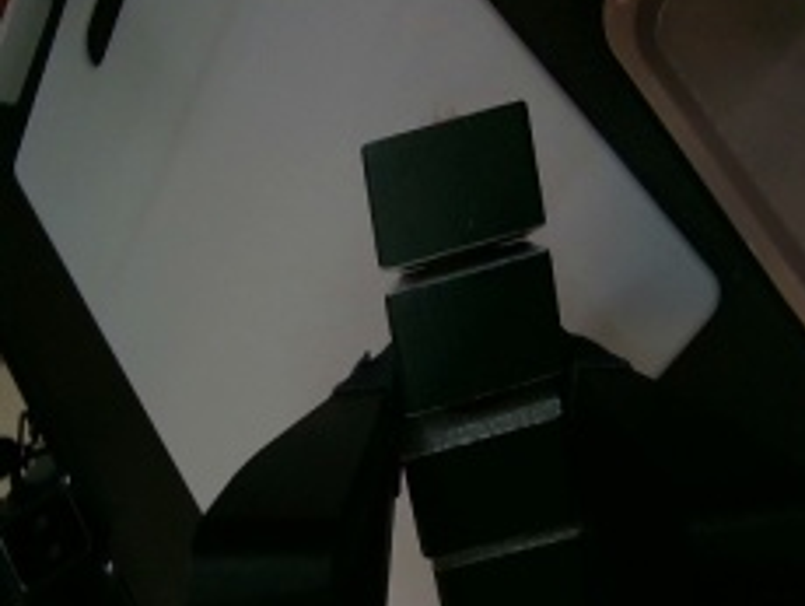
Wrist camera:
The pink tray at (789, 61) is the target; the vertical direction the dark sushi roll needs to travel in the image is up.
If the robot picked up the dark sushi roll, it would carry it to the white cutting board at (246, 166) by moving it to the left in the frame.
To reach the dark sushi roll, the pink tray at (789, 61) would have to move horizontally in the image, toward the left.
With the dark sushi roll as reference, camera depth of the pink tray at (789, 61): farther.
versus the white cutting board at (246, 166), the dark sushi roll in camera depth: closer
